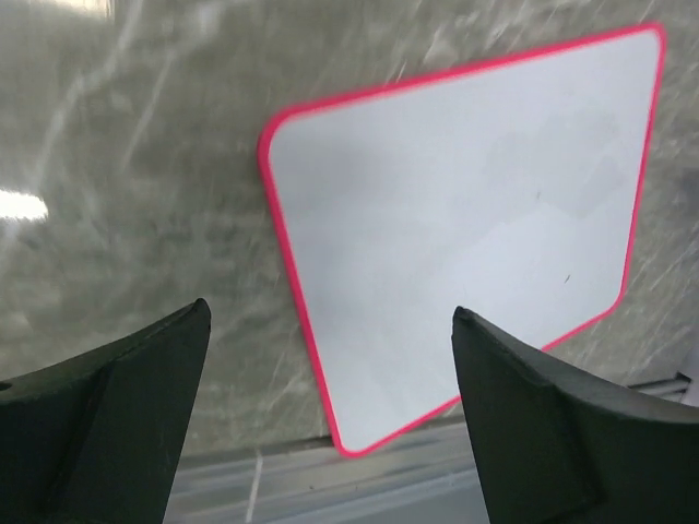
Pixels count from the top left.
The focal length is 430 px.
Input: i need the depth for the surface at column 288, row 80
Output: About 227 mm.
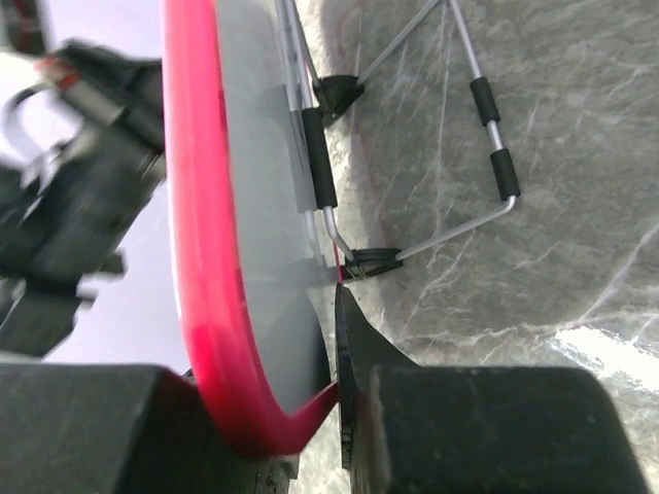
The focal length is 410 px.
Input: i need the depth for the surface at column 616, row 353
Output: About 176 mm.
